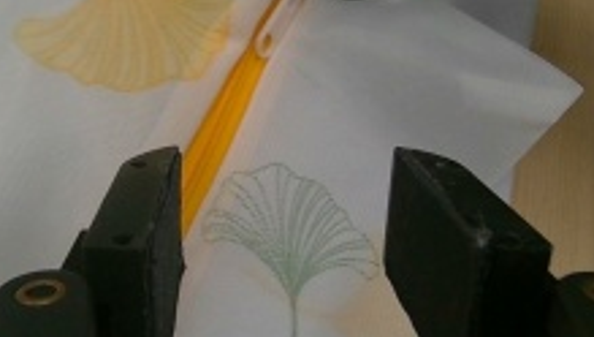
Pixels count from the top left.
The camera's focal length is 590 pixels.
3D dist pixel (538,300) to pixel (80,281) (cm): 6
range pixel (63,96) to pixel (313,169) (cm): 8
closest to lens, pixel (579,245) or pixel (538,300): pixel (538,300)
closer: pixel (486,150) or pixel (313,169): pixel (313,169)
